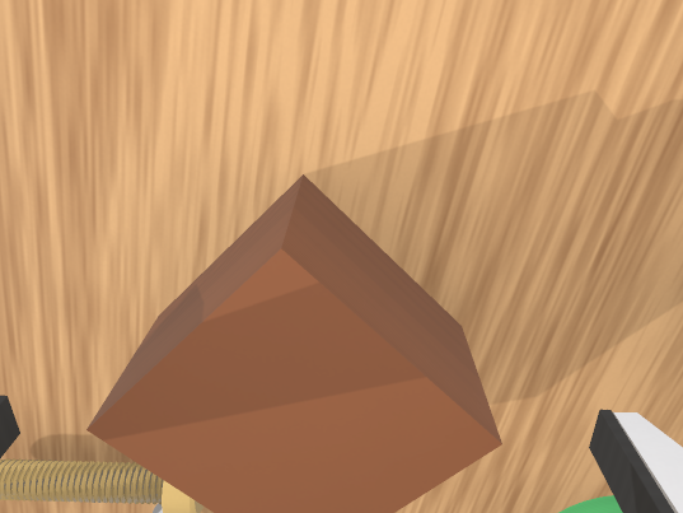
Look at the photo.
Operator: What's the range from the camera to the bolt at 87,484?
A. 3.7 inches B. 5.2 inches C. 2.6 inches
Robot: B.
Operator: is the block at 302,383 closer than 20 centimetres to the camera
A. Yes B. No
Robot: A.
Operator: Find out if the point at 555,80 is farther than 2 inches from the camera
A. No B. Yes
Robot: B.
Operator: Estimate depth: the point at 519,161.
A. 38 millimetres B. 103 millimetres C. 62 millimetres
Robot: B.
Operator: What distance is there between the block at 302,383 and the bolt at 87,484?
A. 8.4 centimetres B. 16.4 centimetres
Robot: A.
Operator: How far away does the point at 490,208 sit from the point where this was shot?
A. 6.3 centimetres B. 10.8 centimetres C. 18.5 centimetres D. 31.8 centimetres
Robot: B.
